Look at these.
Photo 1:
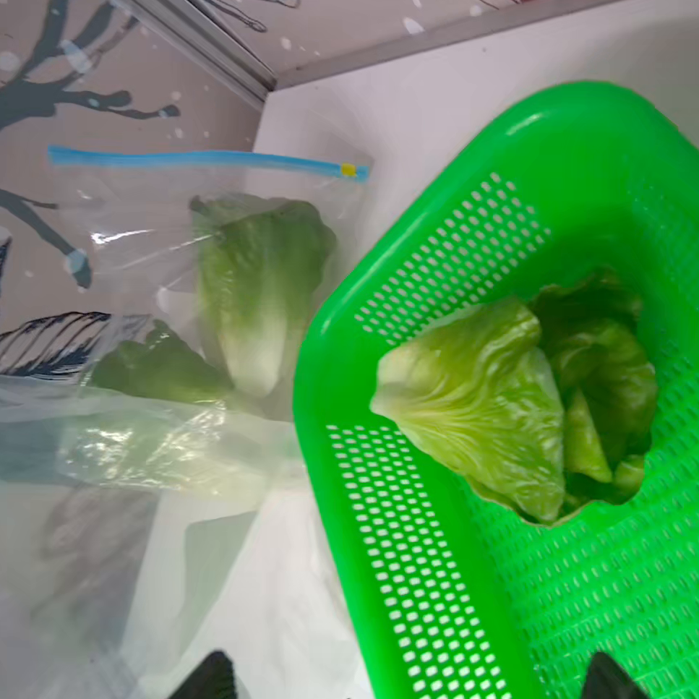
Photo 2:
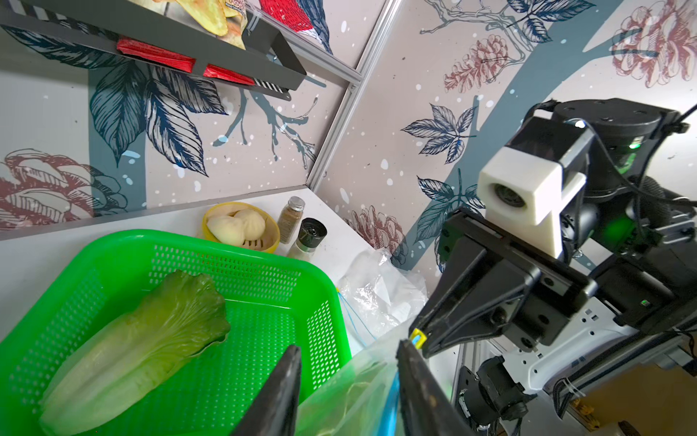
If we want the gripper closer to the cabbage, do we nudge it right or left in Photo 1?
right
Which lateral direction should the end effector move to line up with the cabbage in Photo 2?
left
